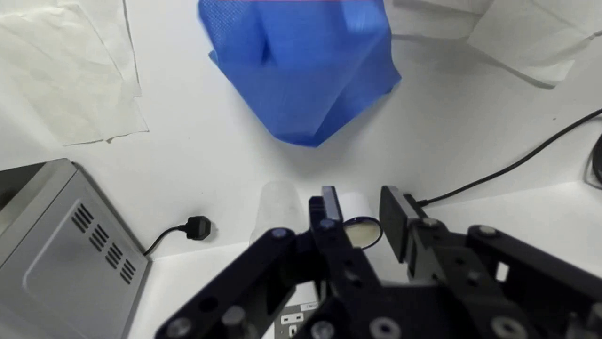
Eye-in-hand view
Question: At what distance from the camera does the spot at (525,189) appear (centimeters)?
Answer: 67.3

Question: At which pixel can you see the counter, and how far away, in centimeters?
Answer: (187,156), 56.4 cm

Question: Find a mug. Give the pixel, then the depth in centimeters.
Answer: (362,233), 61.5 cm

